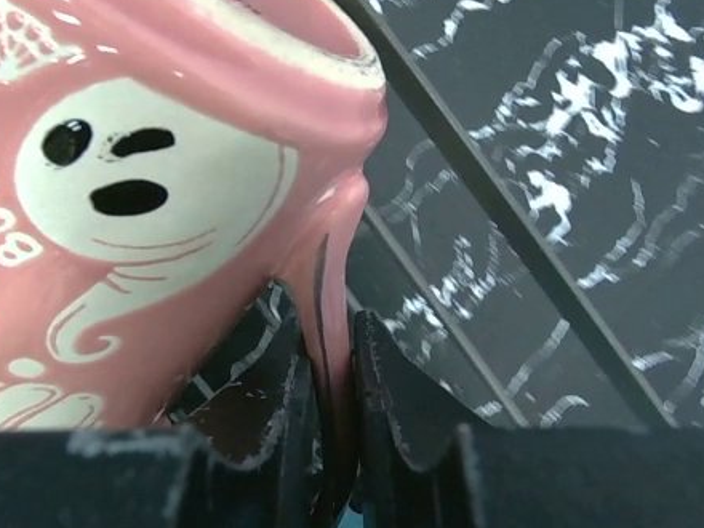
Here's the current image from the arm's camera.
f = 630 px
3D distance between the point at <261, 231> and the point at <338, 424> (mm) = 41
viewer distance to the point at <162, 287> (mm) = 93
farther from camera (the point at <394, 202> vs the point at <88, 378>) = point at <394, 202>
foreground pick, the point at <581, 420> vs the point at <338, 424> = point at <338, 424>
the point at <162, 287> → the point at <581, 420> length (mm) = 244
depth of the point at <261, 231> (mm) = 96
